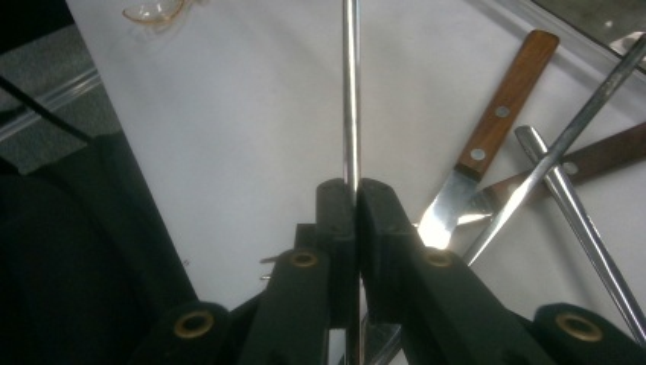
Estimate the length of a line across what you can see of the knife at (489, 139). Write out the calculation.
Actual span: about 1.4 cm
Opposite edges: (473, 130), (500, 145)
Span in pixels = sqrt((500 - 473)^2 + (145 - 130)^2) = 31 px
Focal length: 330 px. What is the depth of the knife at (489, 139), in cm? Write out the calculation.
Distance from the camera = focal length * actual span / span in pixels = 330 * 1.4 / 31 = 14.9 cm
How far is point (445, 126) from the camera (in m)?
0.173
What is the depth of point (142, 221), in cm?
23.2
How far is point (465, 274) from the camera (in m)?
0.064
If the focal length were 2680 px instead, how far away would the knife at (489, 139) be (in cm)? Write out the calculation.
Distance from the camera = focal length * actual span / span in pixels = 2680 * 1.4 / 31 = 121.0 cm
